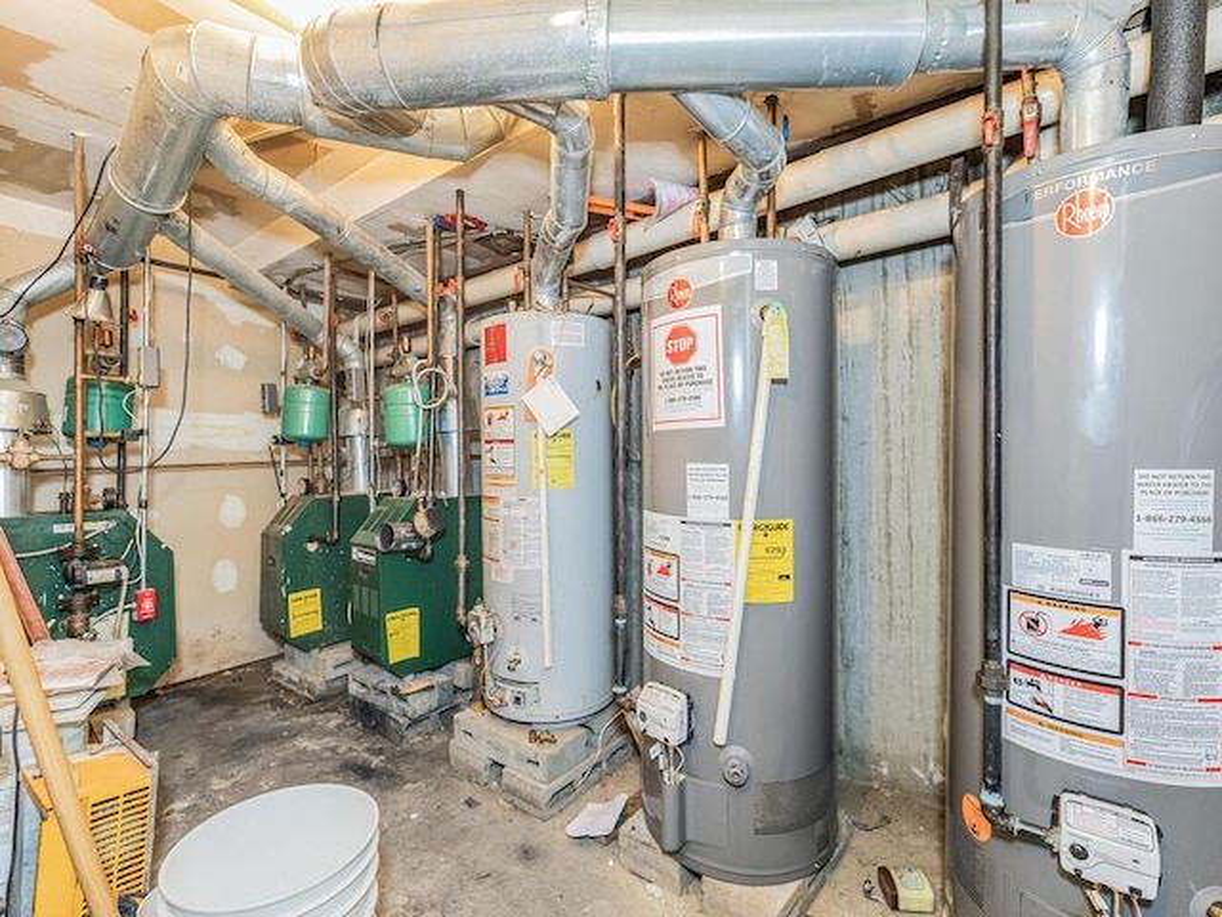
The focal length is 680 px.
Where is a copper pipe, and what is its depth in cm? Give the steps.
Pixel: (77, 348)
Endpoints: (77, 134), (77, 543)
Size in pixels = 543 - 134 = 409 px
Physical size ≈ 141.5 cm
Depth = focal length × physical size / size in pixels = 680 × 141.5 / 409 = 235.3 cm
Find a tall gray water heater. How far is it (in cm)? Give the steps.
Pixel: (694, 560)
Endpoints: (734, 245), (745, 881)
Size in pixels = √((745 - 734)² + (881 - 245)²) = 636 px
Physical size ≈ 150.7 cm
Depth = focal length × physical size / size in pixels = 680 × 150.7 / 636 = 161.1 cm
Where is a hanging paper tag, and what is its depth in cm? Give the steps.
Pixel: (776, 342)
Endpoints: (774, 302), (778, 381)
Size in pixels = √((778 - 774)² + (381 - 302)²) = 79 px
Physical size ≈ 17.6 cm
Depth = focal length × physical size / size in pixels = 680 × 17.6 / 79 = 151.5 cm
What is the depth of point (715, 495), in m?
1.590
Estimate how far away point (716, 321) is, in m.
1.576
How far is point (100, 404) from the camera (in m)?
2.451
